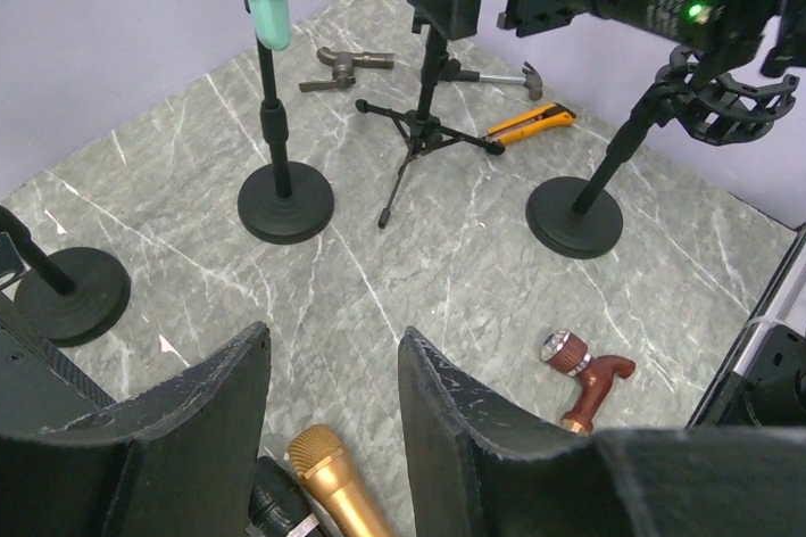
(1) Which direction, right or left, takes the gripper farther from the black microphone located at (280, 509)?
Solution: Right.
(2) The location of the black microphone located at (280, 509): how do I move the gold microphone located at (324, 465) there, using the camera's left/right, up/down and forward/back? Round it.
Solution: Left: 0.03 metres, down: 0.03 metres, back: 0.01 metres.
